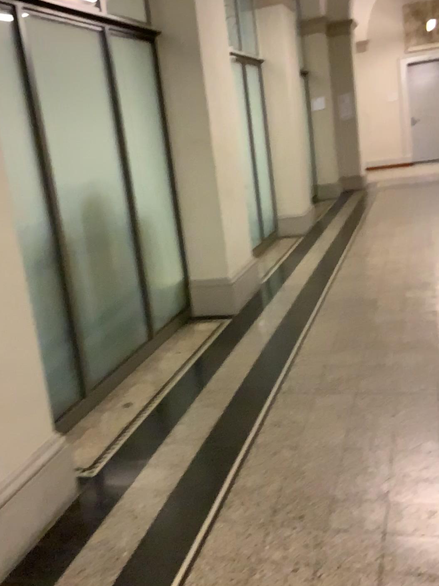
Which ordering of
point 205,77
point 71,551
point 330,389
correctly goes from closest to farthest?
point 71,551
point 330,389
point 205,77

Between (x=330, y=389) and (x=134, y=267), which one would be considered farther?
(x=134, y=267)

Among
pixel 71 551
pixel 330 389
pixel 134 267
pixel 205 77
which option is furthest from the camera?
pixel 205 77

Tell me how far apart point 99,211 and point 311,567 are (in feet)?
8.05

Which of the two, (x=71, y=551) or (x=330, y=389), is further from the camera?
(x=330, y=389)

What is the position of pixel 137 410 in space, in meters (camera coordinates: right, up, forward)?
(-0.45, -0.64, 3.62)

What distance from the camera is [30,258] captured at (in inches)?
127

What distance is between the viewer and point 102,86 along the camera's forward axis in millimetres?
4029

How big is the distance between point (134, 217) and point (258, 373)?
1343 mm

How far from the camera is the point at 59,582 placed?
225 centimetres

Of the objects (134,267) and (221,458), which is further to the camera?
(134,267)

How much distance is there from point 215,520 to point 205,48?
11.8 ft

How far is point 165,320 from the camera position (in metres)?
4.89

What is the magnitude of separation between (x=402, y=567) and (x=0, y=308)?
5.30ft

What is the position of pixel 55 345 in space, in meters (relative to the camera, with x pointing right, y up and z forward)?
(-0.84, -0.27, 3.39)

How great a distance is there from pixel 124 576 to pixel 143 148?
9.94ft

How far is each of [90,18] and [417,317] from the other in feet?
9.40

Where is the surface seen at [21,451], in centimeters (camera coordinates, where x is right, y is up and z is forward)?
(-74, -60, 250)

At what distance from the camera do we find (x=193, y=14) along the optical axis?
15.8ft

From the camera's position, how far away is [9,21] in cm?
311

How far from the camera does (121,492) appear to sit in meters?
2.79

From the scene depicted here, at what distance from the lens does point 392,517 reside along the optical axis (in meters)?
2.40

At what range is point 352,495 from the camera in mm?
2569
